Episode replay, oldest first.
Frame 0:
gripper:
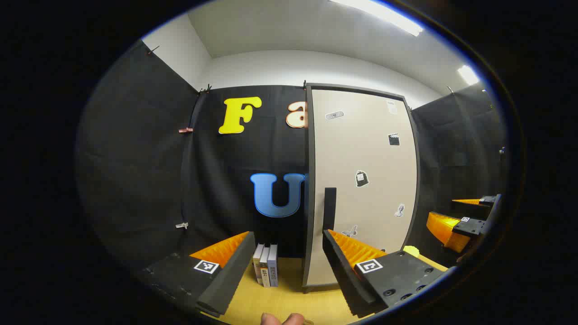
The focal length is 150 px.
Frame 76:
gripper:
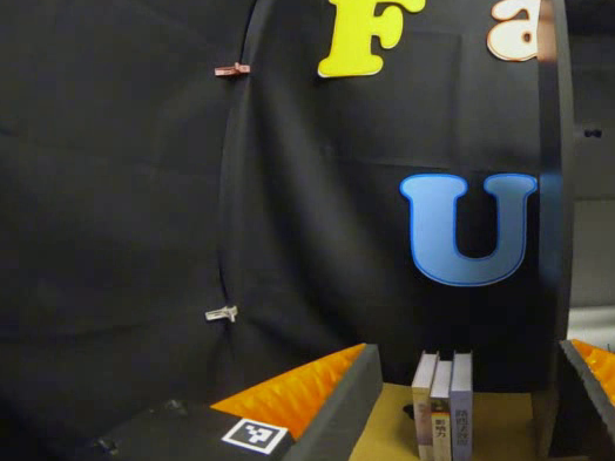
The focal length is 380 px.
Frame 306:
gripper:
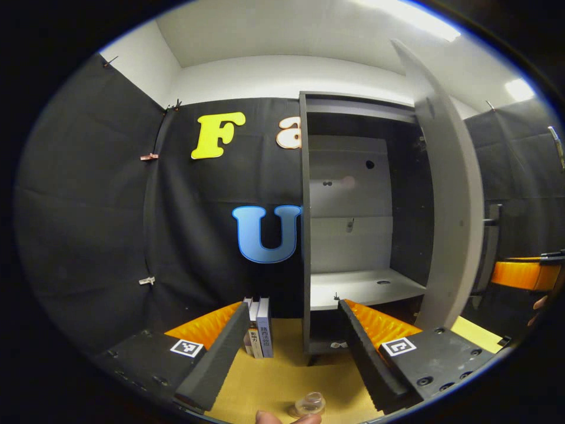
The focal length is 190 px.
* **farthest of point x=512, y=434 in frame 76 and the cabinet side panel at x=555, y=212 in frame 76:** Point x=512, y=434 in frame 76.
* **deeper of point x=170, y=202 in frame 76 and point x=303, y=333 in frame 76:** Point x=303, y=333 in frame 76.
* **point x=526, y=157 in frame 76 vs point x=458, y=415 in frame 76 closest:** Point x=458, y=415 in frame 76.
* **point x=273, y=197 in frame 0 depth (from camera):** 78.8 cm.
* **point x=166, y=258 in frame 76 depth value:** 82.5 cm.
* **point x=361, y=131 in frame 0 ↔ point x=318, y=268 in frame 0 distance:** 48.9 cm.
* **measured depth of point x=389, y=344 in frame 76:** 89.7 cm.
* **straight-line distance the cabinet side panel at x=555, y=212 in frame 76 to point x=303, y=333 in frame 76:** 78.7 cm.
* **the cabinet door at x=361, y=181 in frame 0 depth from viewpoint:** 35.1 cm.
